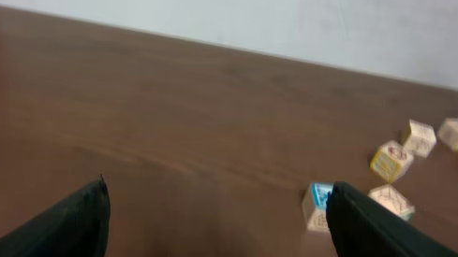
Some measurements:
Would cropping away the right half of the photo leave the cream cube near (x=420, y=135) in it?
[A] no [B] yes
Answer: A
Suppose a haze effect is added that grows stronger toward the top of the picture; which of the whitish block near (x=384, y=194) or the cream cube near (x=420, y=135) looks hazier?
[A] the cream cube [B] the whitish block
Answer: A
